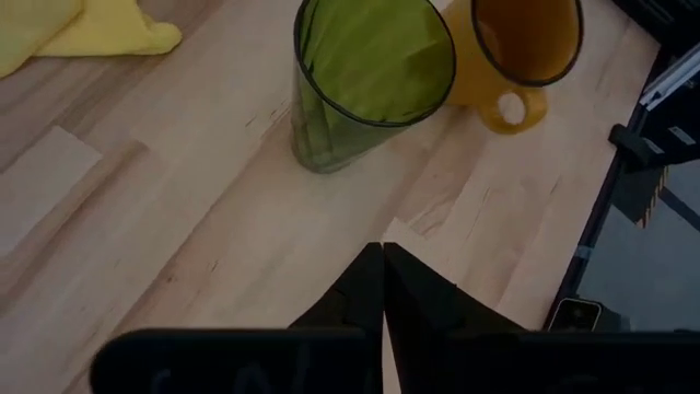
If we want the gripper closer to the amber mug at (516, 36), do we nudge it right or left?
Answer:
right
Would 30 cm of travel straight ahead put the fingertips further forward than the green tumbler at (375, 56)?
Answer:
yep
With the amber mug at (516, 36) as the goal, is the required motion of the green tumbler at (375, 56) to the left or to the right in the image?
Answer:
right
